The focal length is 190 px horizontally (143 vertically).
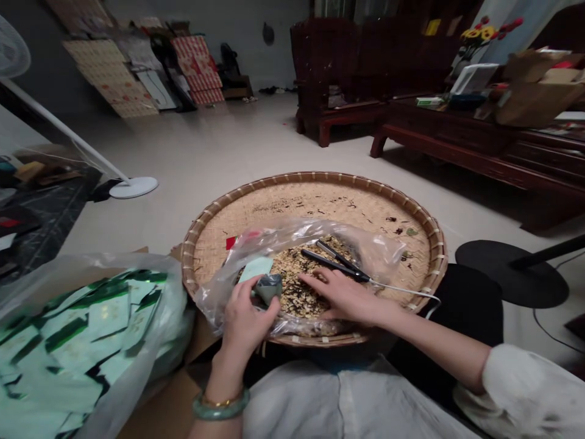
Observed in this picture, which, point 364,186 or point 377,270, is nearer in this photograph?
point 377,270

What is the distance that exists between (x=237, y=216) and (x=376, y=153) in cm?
159.0

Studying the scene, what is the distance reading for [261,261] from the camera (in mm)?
460

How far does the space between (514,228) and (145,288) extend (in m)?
1.749

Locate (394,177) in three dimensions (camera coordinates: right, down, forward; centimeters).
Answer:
(89.9, -48.5, 163.2)

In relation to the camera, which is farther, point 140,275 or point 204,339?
point 140,275

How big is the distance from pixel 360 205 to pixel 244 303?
520mm

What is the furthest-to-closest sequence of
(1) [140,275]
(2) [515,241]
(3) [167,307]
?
(2) [515,241] > (1) [140,275] > (3) [167,307]

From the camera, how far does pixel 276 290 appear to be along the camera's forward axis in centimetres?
32.6

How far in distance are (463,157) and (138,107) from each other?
16.391ft

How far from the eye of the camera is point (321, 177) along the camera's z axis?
735mm

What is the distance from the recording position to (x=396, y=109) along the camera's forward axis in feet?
4.521

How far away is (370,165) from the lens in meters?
1.758

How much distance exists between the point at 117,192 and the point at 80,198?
0.259 meters

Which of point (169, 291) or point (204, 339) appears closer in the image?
point (169, 291)

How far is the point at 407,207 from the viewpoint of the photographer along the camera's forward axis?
1.871 feet

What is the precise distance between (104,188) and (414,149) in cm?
264.0

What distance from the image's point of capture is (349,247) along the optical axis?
46.9 centimetres

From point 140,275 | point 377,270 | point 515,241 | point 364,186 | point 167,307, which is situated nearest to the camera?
point 167,307

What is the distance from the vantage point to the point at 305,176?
2.443 ft

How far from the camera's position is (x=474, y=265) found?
2.953 ft

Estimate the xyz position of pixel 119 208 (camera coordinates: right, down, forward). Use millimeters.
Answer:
(-1329, -112, 1510)

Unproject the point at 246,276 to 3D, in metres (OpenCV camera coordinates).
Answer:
(-0.101, 0.168, 0.428)
